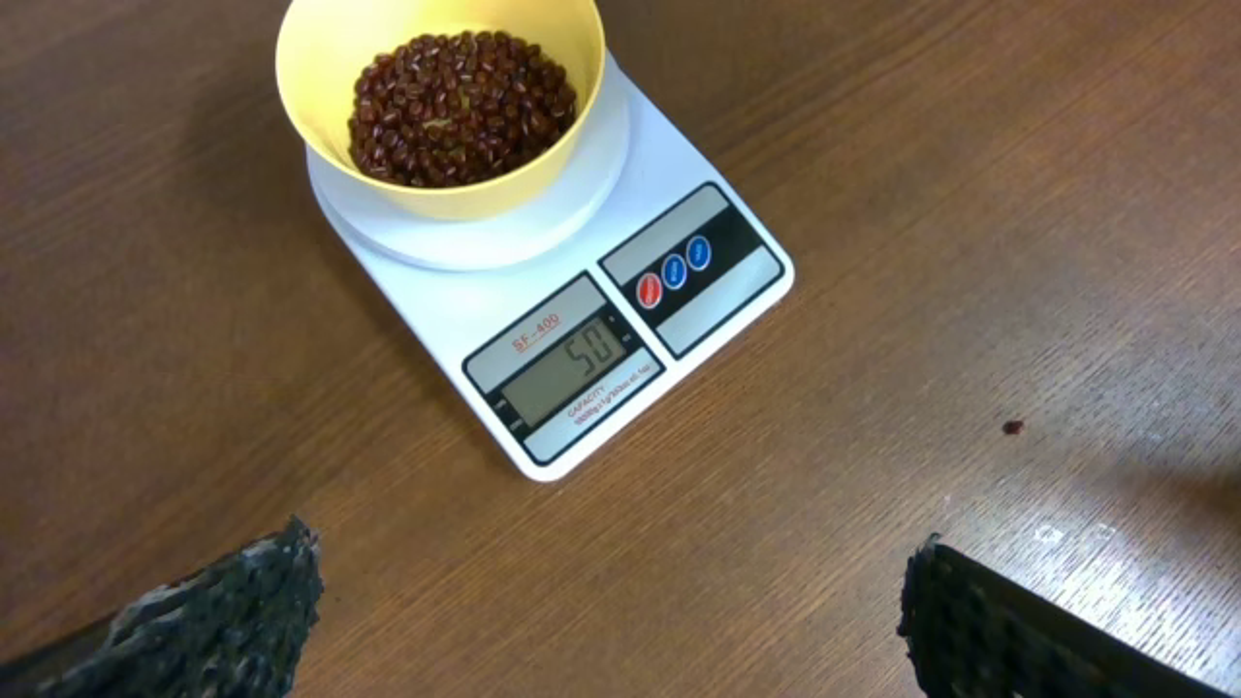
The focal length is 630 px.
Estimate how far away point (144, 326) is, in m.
0.282
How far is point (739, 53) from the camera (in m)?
0.339
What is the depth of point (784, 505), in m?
0.273
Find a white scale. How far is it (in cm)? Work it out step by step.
Position in the image: (567, 330)
Edges: (413, 331), (671, 125)
Span in pixels = √((671 - 413)² + (331 - 125)²) = 330 px
Physical span ≈ 15.1 cm
Distance = focal length × physical span / span in pixels = 630 × 15.1 / 330 = 28.8 cm
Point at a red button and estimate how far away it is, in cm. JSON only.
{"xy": [648, 284], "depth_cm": 27.8}
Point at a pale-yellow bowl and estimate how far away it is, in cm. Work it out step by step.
Position in the image: (334, 30)
Edges: (286, 109), (590, 109)
Span in pixels = 590 - 286 = 304 px
Physical span ≈ 11.3 cm
Distance = focal length × physical span / span in pixels = 630 × 11.3 / 304 = 23.4 cm
